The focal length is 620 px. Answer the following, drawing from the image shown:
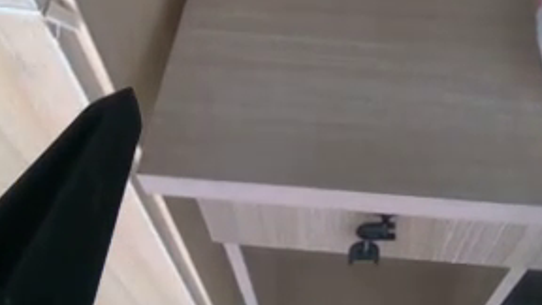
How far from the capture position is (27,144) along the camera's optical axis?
51.5 centimetres

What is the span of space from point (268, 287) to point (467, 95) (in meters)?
0.489

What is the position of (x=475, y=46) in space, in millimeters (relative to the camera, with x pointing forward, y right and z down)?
(481, 162, -84)

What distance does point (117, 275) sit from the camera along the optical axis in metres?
0.776

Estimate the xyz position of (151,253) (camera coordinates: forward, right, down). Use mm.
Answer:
(686, -127, 109)

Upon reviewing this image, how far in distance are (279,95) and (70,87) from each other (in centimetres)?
14.6

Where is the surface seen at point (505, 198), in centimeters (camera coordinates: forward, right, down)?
(41.0, 15.8, 3.1)

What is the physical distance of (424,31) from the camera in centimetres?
49.2

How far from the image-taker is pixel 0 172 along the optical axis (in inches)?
22.49

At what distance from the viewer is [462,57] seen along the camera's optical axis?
476 mm

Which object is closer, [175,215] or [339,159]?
[339,159]

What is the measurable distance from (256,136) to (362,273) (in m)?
0.633

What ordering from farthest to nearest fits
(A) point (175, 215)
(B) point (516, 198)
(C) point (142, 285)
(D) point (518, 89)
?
(C) point (142, 285), (A) point (175, 215), (D) point (518, 89), (B) point (516, 198)

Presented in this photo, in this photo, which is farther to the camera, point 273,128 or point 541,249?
point 541,249

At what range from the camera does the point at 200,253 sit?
77.0cm

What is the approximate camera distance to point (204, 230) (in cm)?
75.5

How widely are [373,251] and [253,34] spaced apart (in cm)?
19.5

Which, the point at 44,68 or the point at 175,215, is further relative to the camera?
the point at 175,215

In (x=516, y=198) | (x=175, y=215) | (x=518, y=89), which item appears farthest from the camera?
(x=175, y=215)

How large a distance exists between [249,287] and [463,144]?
36.5 cm

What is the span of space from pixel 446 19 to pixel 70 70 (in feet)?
0.957

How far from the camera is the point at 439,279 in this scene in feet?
3.289

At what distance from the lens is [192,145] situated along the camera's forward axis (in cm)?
44.5
